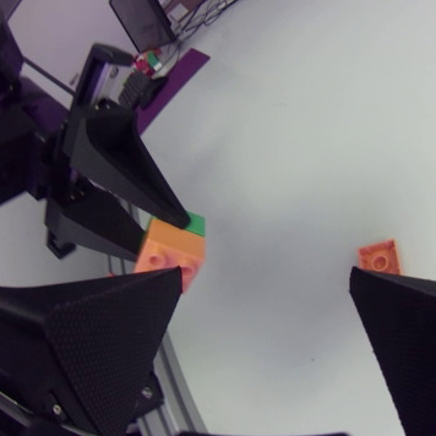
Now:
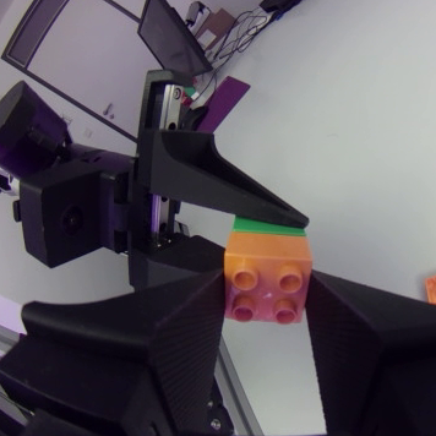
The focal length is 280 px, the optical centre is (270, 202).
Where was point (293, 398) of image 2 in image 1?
[223, 370]
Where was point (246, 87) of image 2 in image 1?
[206, 59]
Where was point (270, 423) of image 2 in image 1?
[202, 395]
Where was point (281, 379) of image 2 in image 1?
[212, 348]
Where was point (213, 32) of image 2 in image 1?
[185, 6]
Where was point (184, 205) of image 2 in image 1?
hidden
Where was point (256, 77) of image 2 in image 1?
[221, 51]
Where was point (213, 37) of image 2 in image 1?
[185, 11]
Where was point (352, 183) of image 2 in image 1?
[293, 151]
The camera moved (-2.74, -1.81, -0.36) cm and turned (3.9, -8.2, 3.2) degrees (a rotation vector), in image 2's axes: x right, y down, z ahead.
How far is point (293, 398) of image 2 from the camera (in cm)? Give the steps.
Match in image 1: (223, 370)
Lens distortion: too large to triangulate
Depth ≈ 24.8 cm
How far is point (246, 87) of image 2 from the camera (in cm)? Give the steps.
Match in image 1: (206, 59)
Lens distortion: too large to triangulate
Depth ≈ 71.4 cm
